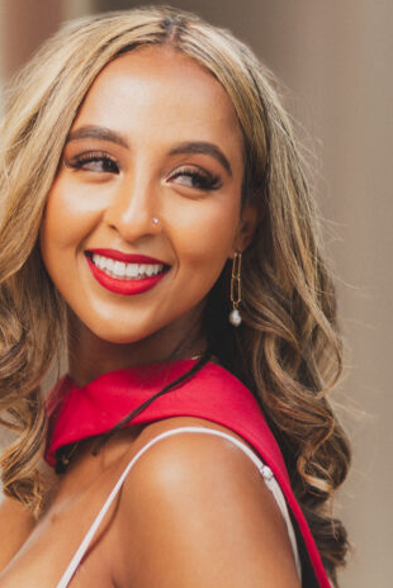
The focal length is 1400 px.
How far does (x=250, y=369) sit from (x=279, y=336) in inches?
2.8

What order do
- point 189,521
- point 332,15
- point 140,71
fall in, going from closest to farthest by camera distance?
1. point 189,521
2. point 140,71
3. point 332,15

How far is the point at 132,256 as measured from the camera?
193 cm

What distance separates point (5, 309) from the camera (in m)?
2.22

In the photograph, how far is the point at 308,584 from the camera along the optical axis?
1.83m

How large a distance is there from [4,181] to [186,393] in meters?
0.50

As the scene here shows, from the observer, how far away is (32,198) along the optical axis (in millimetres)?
2019

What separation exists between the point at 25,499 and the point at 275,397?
0.43m

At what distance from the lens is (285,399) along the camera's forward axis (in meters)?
2.09

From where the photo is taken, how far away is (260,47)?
577cm

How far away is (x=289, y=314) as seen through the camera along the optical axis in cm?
212

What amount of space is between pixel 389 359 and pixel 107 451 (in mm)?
3949

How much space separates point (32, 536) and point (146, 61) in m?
0.70

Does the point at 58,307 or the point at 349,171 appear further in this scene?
the point at 349,171

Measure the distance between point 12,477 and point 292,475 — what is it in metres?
0.44

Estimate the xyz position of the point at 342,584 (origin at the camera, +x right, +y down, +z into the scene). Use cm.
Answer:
(60, 118, 568)

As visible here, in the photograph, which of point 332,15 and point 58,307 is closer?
point 58,307

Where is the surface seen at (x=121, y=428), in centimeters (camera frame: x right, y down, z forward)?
(-11, 19, 195)

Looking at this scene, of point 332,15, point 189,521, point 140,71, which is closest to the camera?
point 189,521

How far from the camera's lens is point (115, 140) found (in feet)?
6.32

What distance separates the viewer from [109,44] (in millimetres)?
1961

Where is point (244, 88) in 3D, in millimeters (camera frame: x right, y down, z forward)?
(66, -288, 1985)
